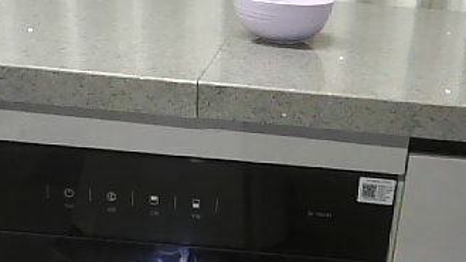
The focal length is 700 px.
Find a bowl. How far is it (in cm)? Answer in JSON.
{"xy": [278, 13], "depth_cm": 87.3}
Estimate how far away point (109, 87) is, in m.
0.727
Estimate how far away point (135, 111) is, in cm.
73.6
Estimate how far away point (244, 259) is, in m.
0.822
